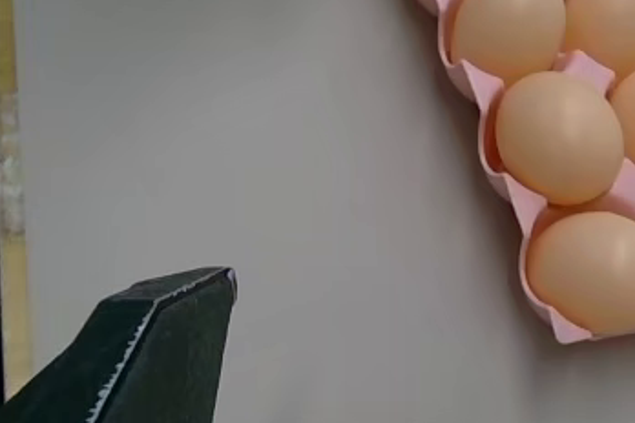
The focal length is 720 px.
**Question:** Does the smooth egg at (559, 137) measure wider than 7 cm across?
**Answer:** no

